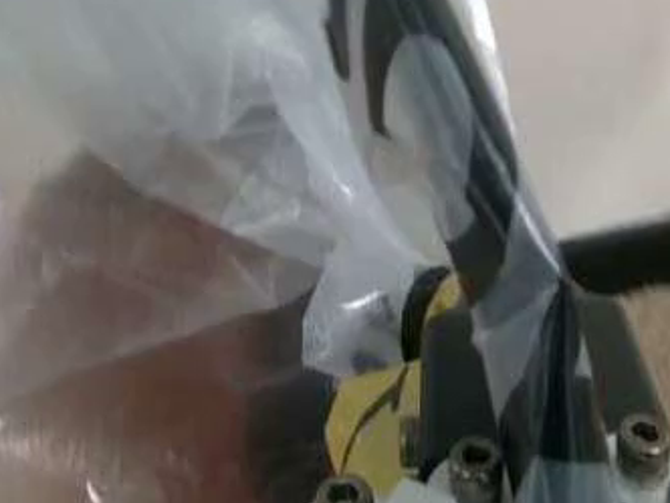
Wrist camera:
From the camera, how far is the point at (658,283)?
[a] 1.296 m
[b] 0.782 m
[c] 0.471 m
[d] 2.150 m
[c] 0.471 m
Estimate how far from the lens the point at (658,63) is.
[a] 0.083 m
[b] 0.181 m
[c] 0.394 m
[c] 0.394 m
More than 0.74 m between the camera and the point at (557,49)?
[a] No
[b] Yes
[a] No
